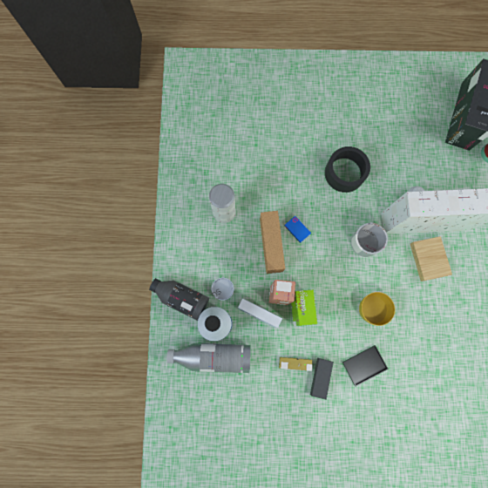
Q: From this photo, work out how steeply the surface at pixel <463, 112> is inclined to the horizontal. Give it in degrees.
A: 90
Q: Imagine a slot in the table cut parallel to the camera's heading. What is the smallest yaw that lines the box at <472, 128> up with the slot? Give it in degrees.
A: 18
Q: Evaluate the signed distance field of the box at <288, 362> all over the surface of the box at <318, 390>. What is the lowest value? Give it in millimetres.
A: 9
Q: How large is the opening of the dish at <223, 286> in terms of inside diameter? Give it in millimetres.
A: 48
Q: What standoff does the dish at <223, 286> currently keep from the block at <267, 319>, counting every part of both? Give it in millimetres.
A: 26
